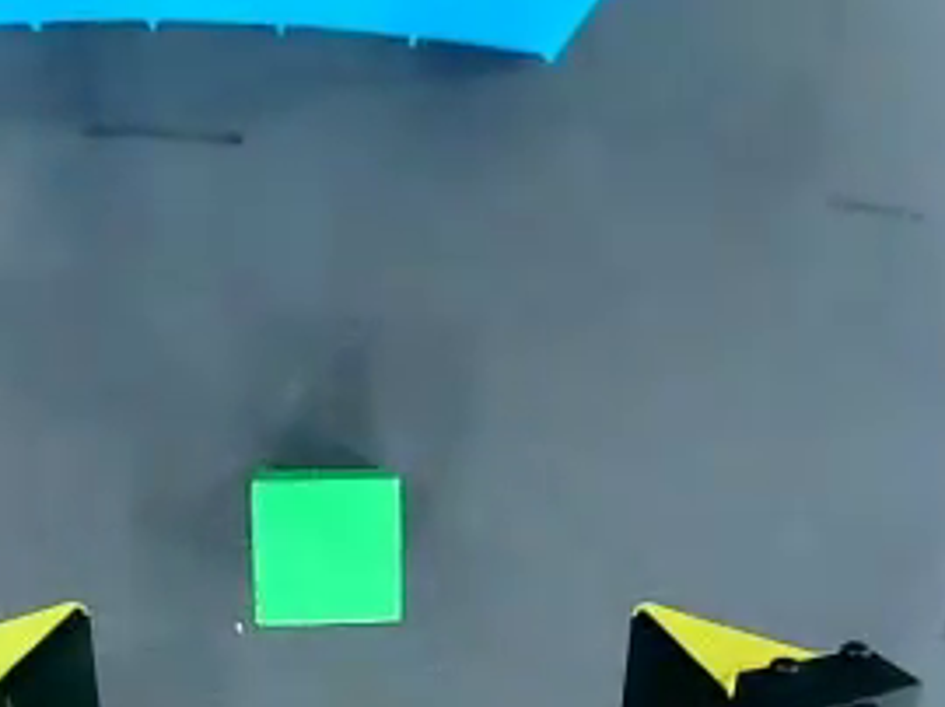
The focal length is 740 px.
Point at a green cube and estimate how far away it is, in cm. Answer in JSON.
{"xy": [320, 523], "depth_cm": 13.7}
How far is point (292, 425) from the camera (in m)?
0.17
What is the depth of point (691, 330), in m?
0.18
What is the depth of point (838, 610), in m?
0.18
